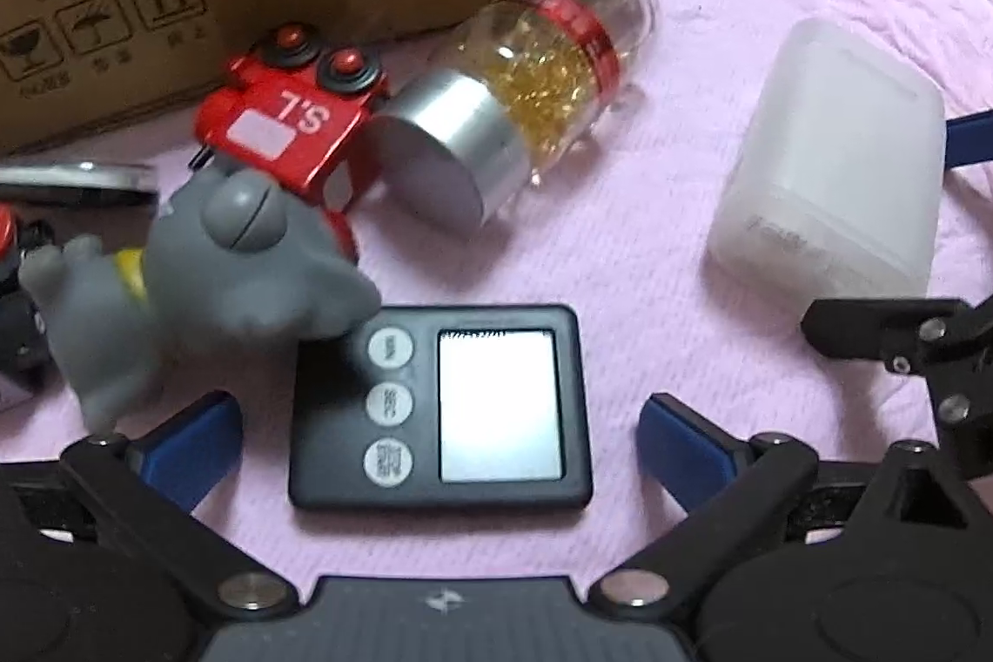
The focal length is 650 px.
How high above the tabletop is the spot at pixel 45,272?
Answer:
4.8 centimeters.
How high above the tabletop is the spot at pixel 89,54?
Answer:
3.3 centimeters.
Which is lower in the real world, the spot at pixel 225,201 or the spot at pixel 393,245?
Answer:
The spot at pixel 393,245.
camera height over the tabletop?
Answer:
15.3 centimeters.
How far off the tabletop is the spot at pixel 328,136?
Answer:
2.6 centimeters.
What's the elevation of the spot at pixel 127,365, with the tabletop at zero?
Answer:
3.2 centimeters.
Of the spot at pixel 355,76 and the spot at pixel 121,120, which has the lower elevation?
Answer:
The spot at pixel 121,120.
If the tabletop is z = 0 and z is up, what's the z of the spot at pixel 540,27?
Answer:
4.2 centimeters.
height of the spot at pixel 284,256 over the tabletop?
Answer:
4.2 centimeters.
